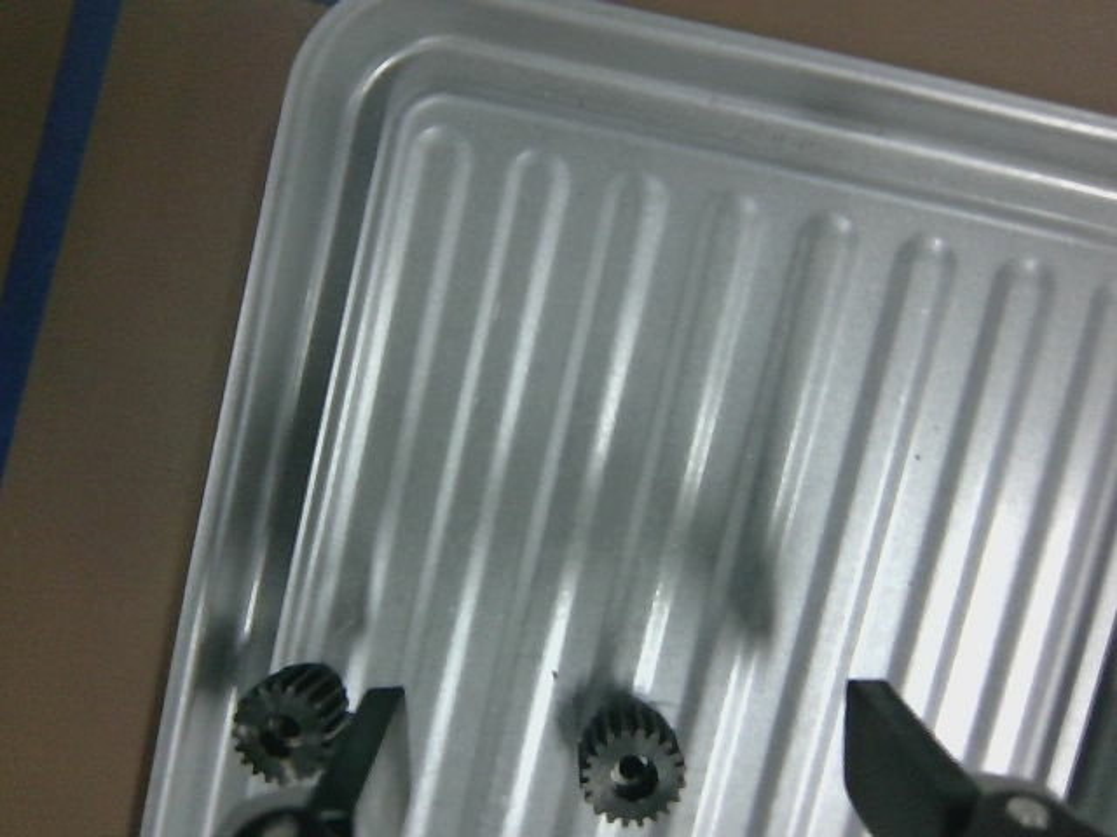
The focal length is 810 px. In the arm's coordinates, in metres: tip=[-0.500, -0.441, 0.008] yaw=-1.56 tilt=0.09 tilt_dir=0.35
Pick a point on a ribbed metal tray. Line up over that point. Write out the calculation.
Ribbed metal tray: at (672, 358)
Where the gripper would land: (622, 708)
Offset right in the picture ≈ 0.011 m
Offset up in the picture ≈ 0.072 m
Picture right, in the arm's axes = (cos(yaw), sin(yaw)) = (cos(-1.56), sin(-1.56)) = (0.011, -1.000)
Picture up, in the arm's axes = (-sin(yaw), cos(yaw)) = (1.000, 0.011)
Move = offset right × picture right + offset up × picture up = 0.011 × (0.011, -1.000) + 0.072 × (1.000, 0.011) = (0.072, -0.010) m
Target = tip + move = (-0.500, -0.441) + (0.072, -0.010) = (-0.428, -0.451) m
Length of the move = √(0.072² + (-0.010)²) = 0.073 m
Lined up to begin with (within 0.02 m)? 0.073 ≥ 0.02, so no
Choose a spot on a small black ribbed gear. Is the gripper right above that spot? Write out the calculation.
Small black ribbed gear: at (288, 719)
Where the gripper would land: (622, 708)
Offset right in the picture ≈ -0.067 m
Offset up in the picture ≈ 0.000 m
Picture right, in the arm's axes = (cos(yaw), sin(yaw)) = (cos(-1.56), sin(-1.56)) = (0.011, -1.000)
Picture up, in the arm's axes = (-sin(yaw), cos(yaw)) = (1.000, 0.011)
Move = offset right × picture right + offset up × picture up = -0.067 × (0.011, -1.000) + 0.000 × (1.000, 0.011) = (-0.001, 0.067) m
Target = tip + move = (-0.500, -0.441) + (-0.001, 0.067) = (-0.501, -0.374) m
Length of the move = √((-0.001)² + 0.067²) = 0.067 m
Lined up (within 0.02 m)? 0.067 ≥ 0.02, so no
